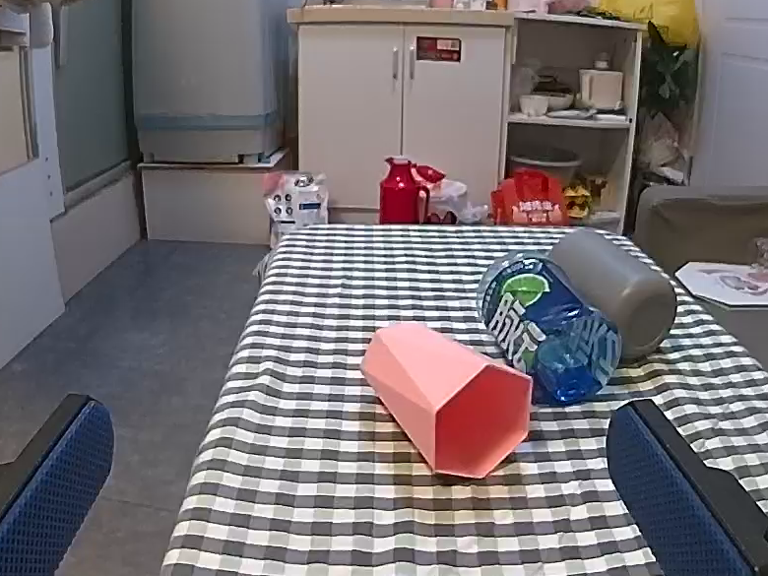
Q1. If the grey flask drifted to the left in the image and the pink faceted cup didn't move, would the two get closer horizontally?
A1. yes

Q2. If you stuck a marker halfway between the grey flask and the pink faceted cup, which side of the marker would the grey flask be on, left or right?
A2. right

Q3. Rejecting the object shown higher in the frame, which of the pink faceted cup or the grey flask would be chosen?
A3. the pink faceted cup

Q4. If you slide a card upward over the picture from the bottom, which of the grey flask or the pink faceted cup disappears later?
A4. the grey flask

